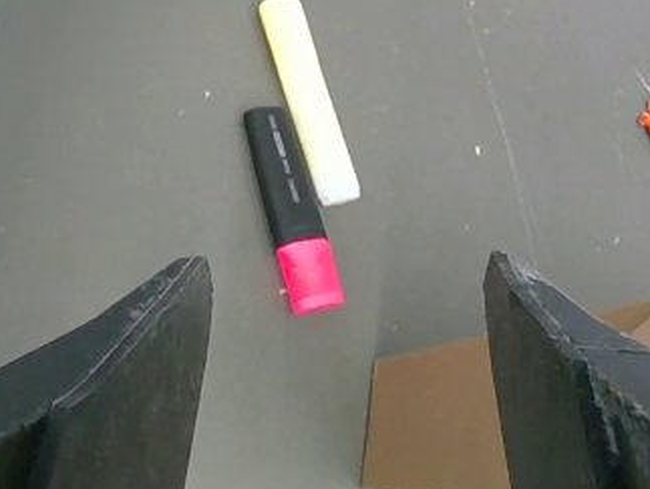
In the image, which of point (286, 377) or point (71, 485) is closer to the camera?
point (71, 485)

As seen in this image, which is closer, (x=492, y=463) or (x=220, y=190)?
(x=492, y=463)

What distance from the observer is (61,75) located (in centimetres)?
36.3

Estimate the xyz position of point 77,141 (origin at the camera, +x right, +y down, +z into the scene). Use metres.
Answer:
(-0.113, -0.047, 0.358)

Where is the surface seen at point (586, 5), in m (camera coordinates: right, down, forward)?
(0.191, -0.174, 0.556)

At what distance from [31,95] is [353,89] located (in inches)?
6.78

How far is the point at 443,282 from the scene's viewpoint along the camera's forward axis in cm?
42.8

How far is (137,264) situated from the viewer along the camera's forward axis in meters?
0.356

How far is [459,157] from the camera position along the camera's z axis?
45.9cm

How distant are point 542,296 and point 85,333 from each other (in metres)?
0.066

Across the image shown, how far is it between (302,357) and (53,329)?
0.375 feet

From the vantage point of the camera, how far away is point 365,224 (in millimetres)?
416

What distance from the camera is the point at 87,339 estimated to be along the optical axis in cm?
10.3

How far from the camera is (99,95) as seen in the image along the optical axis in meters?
0.369

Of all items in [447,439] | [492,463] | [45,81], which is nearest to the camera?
[492,463]

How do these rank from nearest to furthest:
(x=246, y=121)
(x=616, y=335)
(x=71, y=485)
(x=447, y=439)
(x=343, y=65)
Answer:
(x=71, y=485)
(x=616, y=335)
(x=447, y=439)
(x=246, y=121)
(x=343, y=65)

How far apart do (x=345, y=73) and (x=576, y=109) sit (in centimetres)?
17.6

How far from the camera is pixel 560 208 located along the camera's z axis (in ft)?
1.590

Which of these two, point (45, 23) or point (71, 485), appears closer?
point (71, 485)

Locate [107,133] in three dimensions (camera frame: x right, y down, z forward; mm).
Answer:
(-101, -52, 365)

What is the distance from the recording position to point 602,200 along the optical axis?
0.504m

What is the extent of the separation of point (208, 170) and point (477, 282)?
0.534 feet

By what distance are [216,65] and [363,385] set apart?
0.178m
